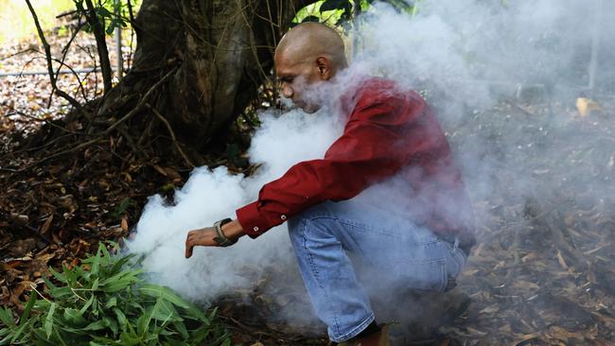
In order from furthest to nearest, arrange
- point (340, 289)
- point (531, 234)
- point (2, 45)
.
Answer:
1. point (2, 45)
2. point (531, 234)
3. point (340, 289)

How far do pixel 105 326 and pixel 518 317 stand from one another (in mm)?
1809

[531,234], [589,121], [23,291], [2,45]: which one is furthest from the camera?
[2,45]

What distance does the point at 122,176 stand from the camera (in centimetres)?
417

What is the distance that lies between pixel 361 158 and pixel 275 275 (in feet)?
3.86

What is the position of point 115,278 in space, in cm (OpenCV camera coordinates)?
(-75, 41, 264)

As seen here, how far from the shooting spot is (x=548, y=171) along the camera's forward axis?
14.8 feet

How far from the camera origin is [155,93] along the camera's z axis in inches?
173

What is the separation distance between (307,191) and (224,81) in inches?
75.9

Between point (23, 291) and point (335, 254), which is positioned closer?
point (335, 254)

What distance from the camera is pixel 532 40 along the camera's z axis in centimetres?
557

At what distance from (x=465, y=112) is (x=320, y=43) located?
320 centimetres

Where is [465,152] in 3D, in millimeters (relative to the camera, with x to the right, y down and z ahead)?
(1140, -146, 4871)

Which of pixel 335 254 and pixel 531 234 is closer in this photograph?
pixel 335 254

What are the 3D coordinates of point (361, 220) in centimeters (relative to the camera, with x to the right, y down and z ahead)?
(20, 18, 252)

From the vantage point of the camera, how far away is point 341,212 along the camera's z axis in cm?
249

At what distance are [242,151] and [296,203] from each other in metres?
2.33

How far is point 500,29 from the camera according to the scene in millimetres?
5500

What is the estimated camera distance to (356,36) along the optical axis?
4617 mm

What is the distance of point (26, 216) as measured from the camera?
11.7ft

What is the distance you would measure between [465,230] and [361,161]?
631 millimetres

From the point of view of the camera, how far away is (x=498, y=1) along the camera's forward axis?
203 inches

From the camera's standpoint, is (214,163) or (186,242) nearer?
(186,242)
